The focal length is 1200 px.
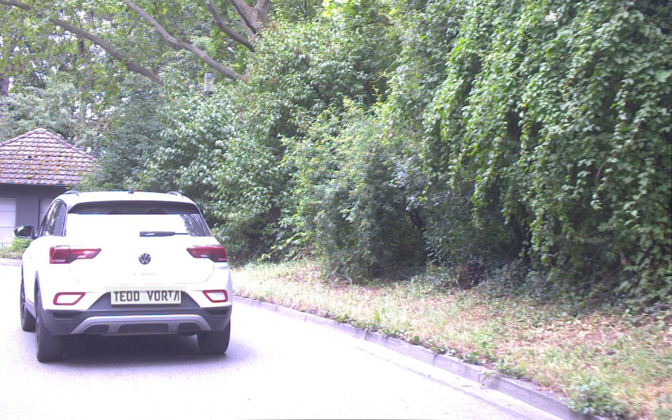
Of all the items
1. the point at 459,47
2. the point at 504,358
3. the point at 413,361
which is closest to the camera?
the point at 504,358

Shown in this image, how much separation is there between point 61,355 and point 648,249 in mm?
5175

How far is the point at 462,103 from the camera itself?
12.3 metres

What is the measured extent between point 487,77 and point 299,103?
7.67m

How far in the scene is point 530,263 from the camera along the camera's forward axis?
13.6 m

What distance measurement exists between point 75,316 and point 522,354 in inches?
146

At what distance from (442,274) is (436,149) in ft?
8.83

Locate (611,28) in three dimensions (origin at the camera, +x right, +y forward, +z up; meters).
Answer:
(2.43, 10.49, 1.54)

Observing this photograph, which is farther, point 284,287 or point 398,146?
point 284,287

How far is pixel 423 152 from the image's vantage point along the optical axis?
1480 cm

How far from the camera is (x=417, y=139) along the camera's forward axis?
45.7 feet

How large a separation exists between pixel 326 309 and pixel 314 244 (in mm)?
5078

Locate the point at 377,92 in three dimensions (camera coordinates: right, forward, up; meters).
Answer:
(0.71, 19.76, 1.86)

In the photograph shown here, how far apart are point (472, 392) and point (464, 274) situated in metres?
5.00

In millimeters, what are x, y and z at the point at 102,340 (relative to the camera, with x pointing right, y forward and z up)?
(-1926, 9977, -1109)

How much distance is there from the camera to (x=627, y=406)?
7.53 metres

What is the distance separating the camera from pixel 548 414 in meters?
8.21

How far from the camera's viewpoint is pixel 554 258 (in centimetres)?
1205

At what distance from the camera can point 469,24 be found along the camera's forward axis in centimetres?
1226

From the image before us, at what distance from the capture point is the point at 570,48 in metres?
10.5

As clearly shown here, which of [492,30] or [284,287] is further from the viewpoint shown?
[284,287]

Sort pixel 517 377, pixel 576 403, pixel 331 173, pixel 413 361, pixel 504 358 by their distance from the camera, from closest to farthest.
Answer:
pixel 576 403
pixel 517 377
pixel 504 358
pixel 413 361
pixel 331 173
